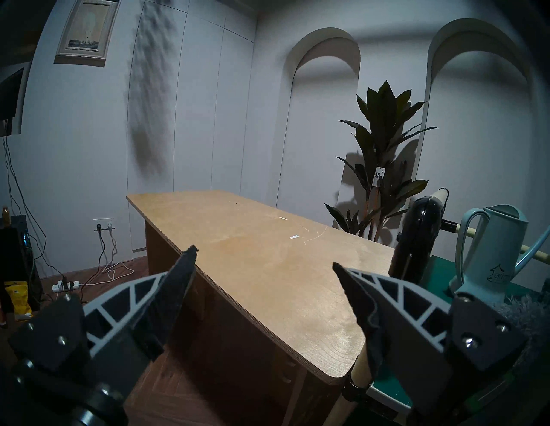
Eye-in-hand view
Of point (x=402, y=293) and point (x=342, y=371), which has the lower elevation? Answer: point (x=342, y=371)
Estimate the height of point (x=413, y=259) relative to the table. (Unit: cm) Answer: 19 centimetres
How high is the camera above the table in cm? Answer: 27 centimetres
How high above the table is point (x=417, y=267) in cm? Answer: 19 centimetres
